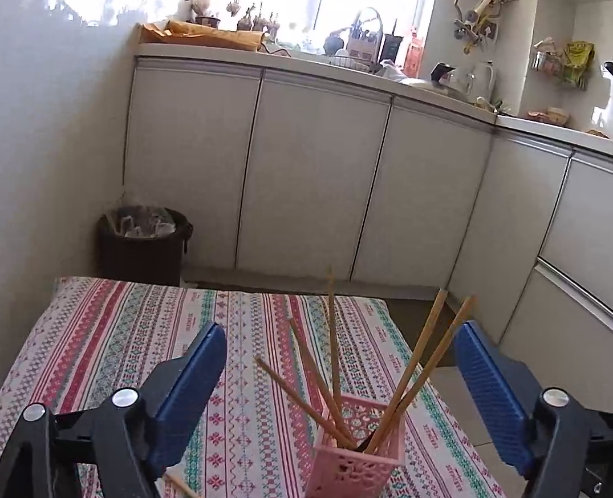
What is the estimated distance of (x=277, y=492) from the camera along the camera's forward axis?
0.292m

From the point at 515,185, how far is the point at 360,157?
496 millimetres

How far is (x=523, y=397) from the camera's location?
72mm

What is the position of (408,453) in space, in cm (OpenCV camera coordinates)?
(11.3, 24.3, 35.4)

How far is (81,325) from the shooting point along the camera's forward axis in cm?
43.5

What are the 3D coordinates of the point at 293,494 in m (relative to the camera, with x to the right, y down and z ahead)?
(-0.020, 0.247, 0.292)

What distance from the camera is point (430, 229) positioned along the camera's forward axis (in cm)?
116.8

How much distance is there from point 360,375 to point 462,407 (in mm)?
542

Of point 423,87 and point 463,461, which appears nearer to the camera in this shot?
point 463,461

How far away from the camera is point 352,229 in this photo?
1134mm

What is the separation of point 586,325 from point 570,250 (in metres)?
0.199

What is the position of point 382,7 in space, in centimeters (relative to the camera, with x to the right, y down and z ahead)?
(34.2, -116.8, 138.6)

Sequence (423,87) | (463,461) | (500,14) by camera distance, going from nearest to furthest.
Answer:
1. (463,461)
2. (423,87)
3. (500,14)

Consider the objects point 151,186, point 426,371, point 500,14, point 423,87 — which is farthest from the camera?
point 500,14

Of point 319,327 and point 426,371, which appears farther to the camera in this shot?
point 319,327

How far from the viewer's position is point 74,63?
1.729 feet

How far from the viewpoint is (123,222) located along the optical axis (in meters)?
0.889

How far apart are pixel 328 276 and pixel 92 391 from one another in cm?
92.5

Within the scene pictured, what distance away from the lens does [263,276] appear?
1.171 meters

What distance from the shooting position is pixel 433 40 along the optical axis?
1.359m

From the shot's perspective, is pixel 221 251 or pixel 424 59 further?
pixel 424 59

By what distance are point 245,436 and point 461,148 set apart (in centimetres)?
106.2

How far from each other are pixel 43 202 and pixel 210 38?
24.88 inches
